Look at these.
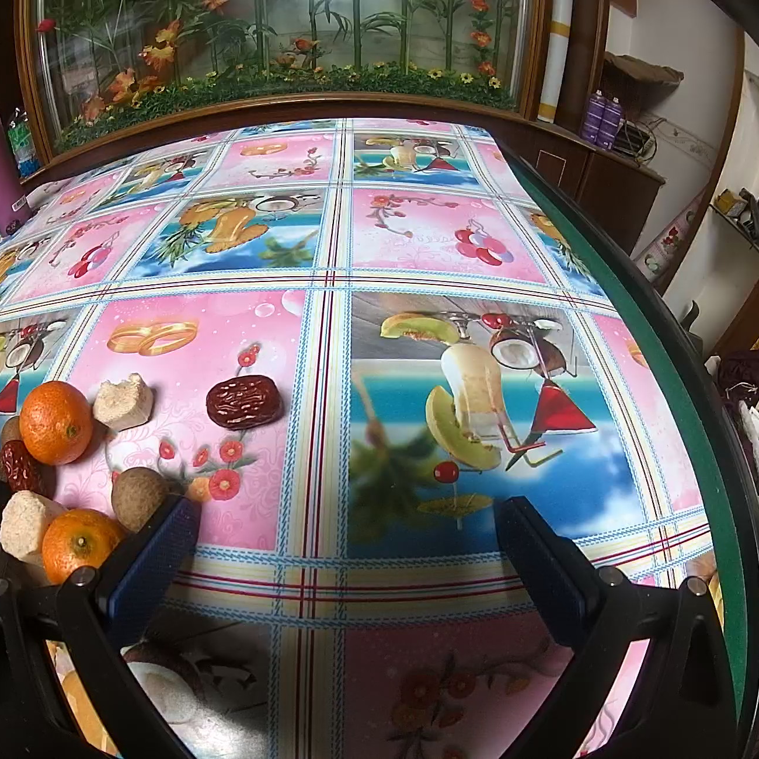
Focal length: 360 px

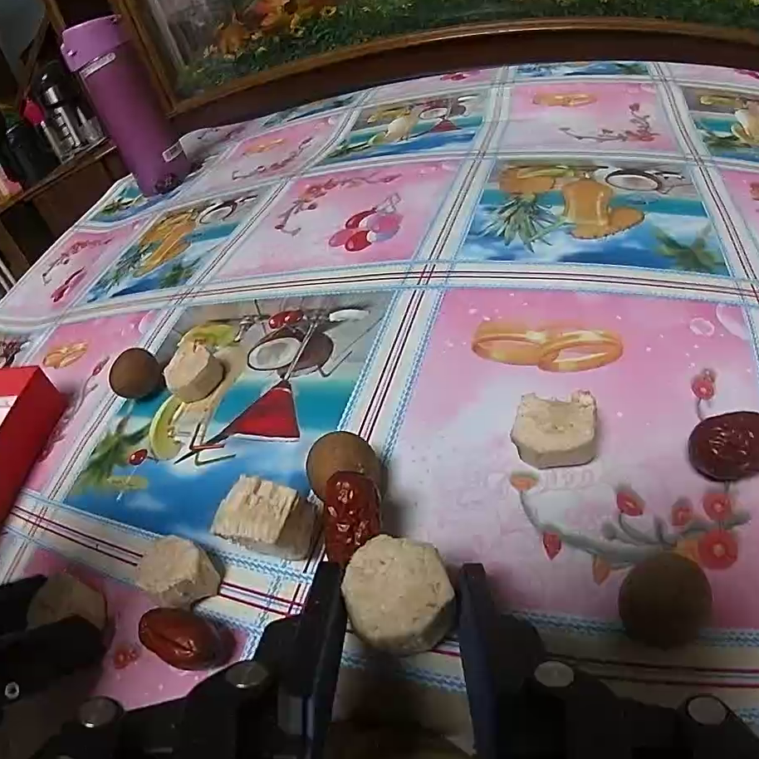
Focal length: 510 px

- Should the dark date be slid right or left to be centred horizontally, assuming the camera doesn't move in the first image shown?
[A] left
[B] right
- B
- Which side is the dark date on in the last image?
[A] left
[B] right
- B
